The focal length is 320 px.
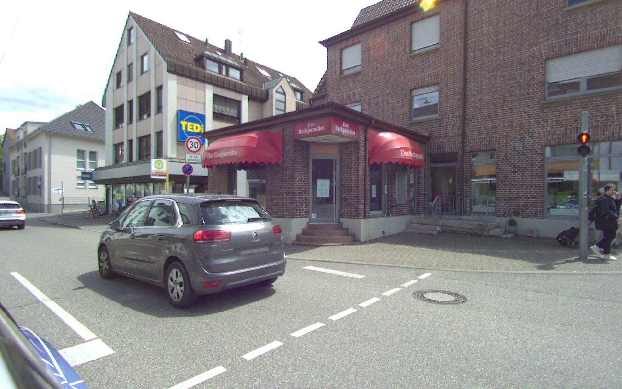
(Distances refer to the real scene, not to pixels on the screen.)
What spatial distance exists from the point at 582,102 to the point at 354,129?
7.58 m

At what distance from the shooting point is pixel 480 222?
11.9m

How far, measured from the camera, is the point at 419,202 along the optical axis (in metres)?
13.9

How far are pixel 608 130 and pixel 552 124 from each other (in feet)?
4.76

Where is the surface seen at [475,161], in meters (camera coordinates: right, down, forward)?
(6.72, -1.22, 12.85)

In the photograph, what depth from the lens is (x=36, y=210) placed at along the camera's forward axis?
117 ft

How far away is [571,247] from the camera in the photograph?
29.6 ft

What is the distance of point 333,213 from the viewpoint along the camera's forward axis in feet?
35.5

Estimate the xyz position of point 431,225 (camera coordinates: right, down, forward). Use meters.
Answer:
(4.74, 1.17, 12.26)

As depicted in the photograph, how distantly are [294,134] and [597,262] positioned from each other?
808 centimetres

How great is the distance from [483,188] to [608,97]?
20.6 ft

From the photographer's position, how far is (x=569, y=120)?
35.3ft

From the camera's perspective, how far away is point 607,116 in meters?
10.1

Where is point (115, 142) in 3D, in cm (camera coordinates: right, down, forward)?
(-1648, -426, 2788)

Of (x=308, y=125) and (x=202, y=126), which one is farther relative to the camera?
(x=202, y=126)

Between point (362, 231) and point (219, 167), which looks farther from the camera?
point (219, 167)

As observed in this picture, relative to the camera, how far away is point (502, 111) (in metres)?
12.1

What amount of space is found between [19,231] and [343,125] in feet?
61.7

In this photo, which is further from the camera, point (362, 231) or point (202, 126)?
point (202, 126)

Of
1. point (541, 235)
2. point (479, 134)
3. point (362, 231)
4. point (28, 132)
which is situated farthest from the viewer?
point (28, 132)

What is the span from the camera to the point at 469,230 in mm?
11670

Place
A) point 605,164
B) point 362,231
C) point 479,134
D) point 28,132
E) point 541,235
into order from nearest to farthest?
point 362,231, point 541,235, point 479,134, point 605,164, point 28,132

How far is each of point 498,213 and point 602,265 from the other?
17.8 feet
